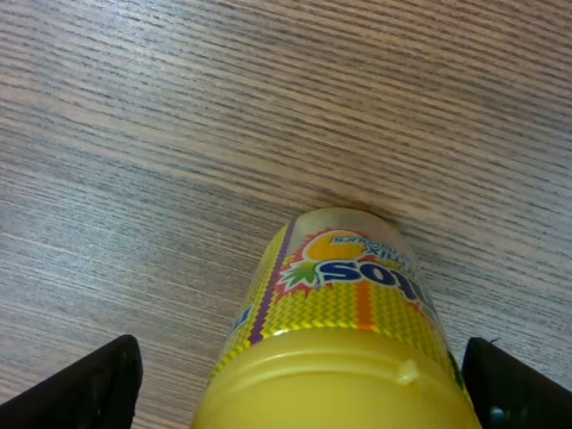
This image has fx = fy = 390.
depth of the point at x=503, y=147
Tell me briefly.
4.9 in.

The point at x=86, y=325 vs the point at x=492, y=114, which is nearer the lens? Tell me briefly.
The nearer one is the point at x=492, y=114.

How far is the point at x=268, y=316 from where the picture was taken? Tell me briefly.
It's about 3.2 in away.

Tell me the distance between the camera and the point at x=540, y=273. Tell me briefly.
5.4 in, roughly.

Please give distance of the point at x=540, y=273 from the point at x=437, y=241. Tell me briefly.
They're about 1.6 in apart.

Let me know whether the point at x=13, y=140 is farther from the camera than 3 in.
Yes.

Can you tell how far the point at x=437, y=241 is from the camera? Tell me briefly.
5.5 in.

